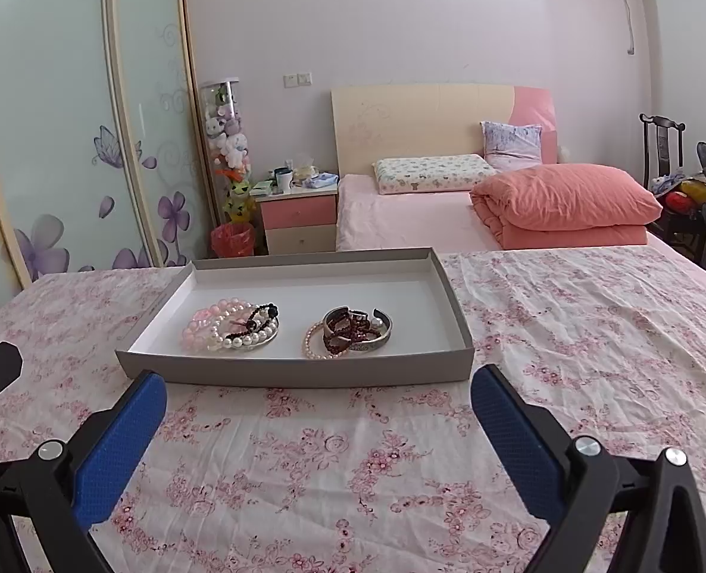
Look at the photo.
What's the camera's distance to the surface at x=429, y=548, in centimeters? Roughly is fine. It's about 17 cm away.
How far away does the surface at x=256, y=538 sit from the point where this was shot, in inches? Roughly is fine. Its depth is about 7 in.
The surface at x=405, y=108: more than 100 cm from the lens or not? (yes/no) Yes.
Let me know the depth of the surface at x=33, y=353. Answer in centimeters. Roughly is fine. It's roughly 33 cm from the lens.
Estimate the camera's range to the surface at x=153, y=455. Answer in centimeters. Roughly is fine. Maybe 23 cm.
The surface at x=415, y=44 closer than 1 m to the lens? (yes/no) No.
